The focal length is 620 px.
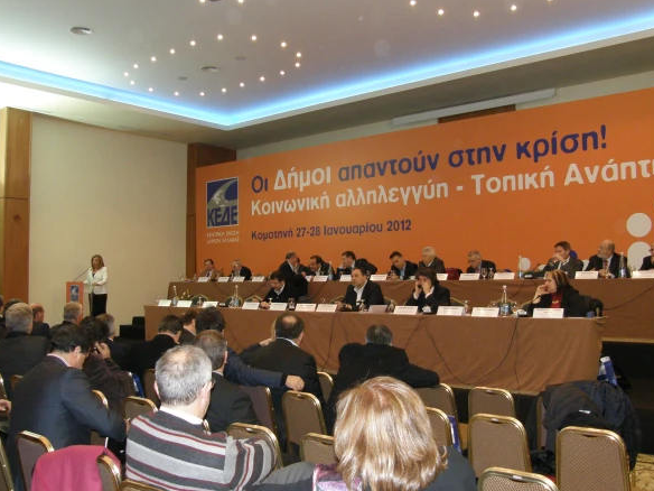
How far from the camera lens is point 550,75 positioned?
28.6ft

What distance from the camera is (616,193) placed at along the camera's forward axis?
789 cm

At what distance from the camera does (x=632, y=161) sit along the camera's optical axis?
781 cm

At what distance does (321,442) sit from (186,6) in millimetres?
5870

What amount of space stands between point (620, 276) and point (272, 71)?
5.43m

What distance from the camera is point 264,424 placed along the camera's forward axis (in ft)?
12.0

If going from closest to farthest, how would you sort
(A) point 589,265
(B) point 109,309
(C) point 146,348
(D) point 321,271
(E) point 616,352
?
(C) point 146,348 → (E) point 616,352 → (A) point 589,265 → (D) point 321,271 → (B) point 109,309

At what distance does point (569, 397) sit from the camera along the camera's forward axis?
2759 millimetres

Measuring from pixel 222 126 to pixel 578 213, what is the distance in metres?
6.33

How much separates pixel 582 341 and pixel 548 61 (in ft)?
15.3

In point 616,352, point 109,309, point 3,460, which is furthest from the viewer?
point 109,309

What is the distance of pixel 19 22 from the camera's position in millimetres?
7273

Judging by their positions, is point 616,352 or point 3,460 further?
point 616,352

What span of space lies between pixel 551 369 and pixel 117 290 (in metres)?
8.47

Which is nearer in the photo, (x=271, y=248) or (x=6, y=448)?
(x=6, y=448)

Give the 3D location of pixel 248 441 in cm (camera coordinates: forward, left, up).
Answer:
(192, 24, -60)

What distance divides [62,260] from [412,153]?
20.1 ft

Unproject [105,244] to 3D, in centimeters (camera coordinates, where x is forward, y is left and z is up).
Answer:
(1118, 399, 1)

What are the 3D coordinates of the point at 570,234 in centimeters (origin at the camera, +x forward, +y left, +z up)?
(821, -320, 14)

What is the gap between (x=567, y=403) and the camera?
2743 millimetres

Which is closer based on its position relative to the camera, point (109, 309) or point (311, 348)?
point (311, 348)

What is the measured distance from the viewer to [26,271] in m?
9.80

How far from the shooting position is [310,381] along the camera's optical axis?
3587 millimetres
